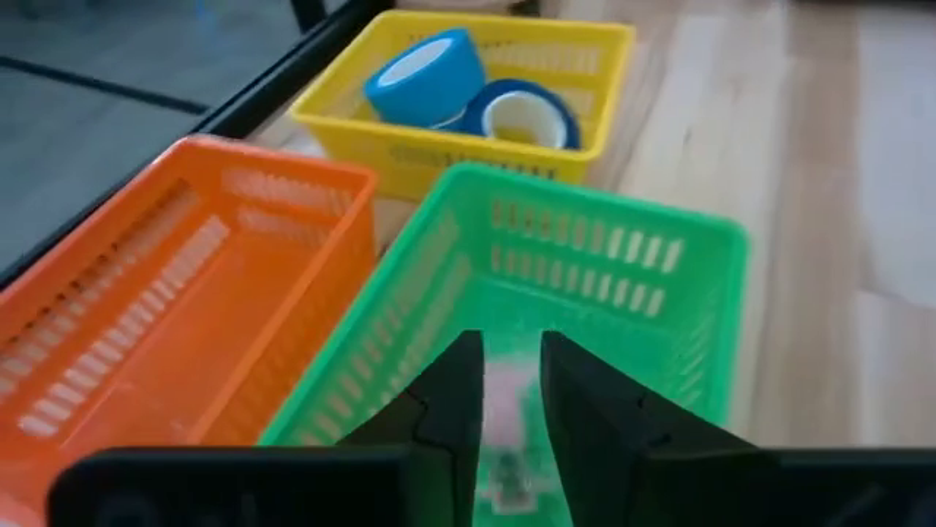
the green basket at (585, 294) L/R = right
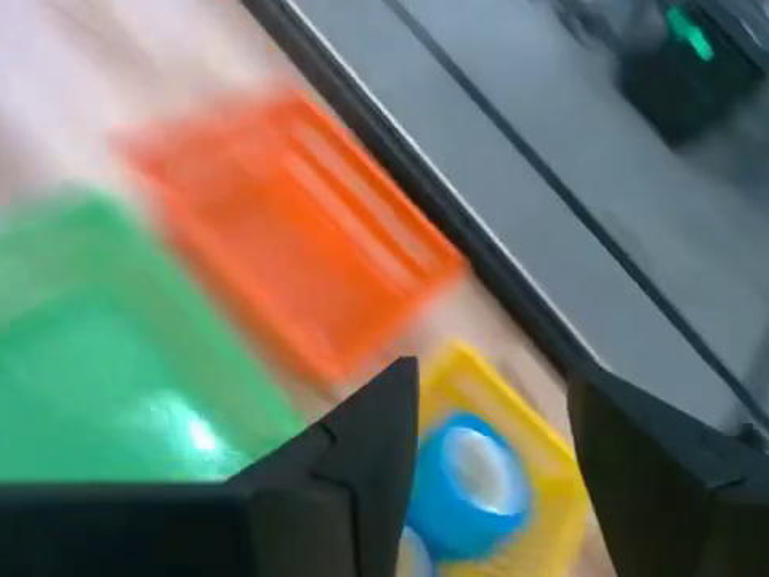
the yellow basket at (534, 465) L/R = right
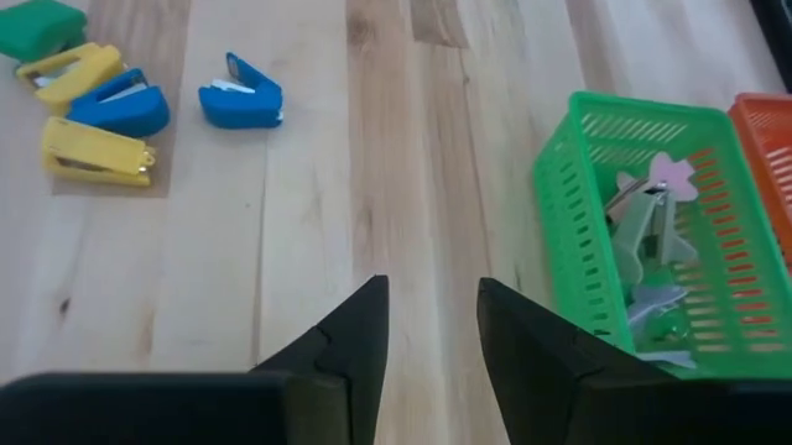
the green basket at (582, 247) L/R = right
